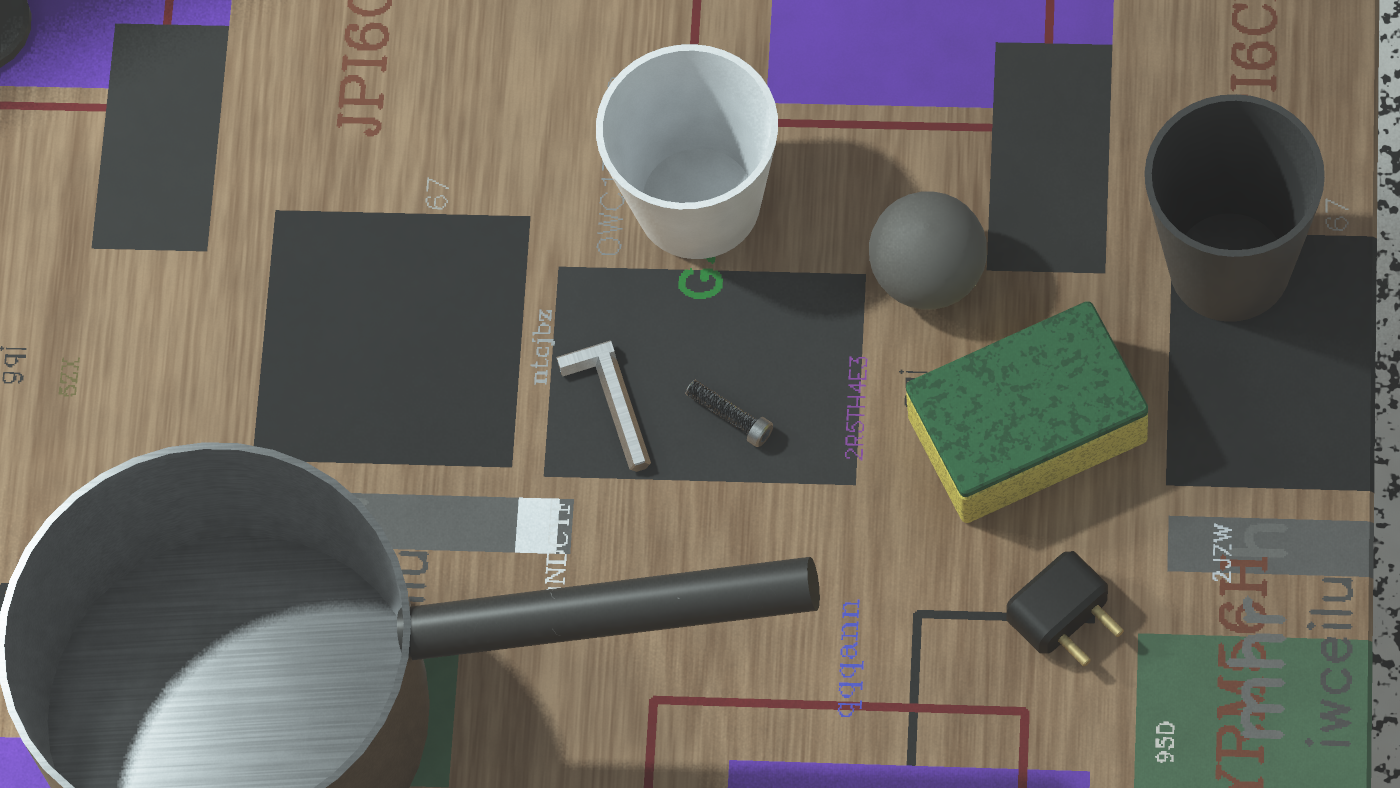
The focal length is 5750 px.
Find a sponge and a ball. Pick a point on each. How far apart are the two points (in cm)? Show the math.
Sponge: at (1027, 411), depth ≈ 242.3 cm
Ball: at (928, 250), depth ≈ 244.2 cm
Gap across the image ≈ 8.0 cm
Depth gap = 244.2 − 242.3 = 1.9 cm
Straight-line distance = √(gap across the image² + depth gap²) = √(8.0² + 1.9²) = 8.2 cm
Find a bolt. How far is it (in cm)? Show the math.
Position in the image: (731, 413)
Edge pixels: (689, 385), (768, 437)
Apparent size = √((768 − 689)² + (437 − 385)²) = 95 px
Real size ≈ 4.2 cm
Depth = focal length × real size / apparent size = 5750 × 4.2 / 95 = 254.2 cm
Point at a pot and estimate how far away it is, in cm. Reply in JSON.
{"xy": [274, 628], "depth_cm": 244.1}
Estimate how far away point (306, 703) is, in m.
2.427
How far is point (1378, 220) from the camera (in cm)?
338.8
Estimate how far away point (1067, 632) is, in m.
2.412
